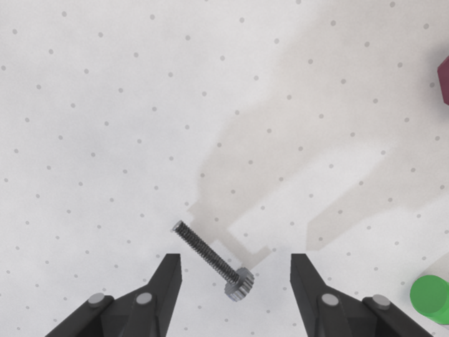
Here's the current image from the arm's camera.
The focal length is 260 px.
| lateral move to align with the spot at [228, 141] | Left by 0.3 cm |
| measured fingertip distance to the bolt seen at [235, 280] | 0.7 cm |
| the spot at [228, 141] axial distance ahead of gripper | 1.1 cm |
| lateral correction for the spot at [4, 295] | Left |
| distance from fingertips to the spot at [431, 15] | 12.2 cm |
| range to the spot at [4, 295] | 13.1 cm |
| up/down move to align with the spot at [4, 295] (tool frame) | Down by 2.6 cm |
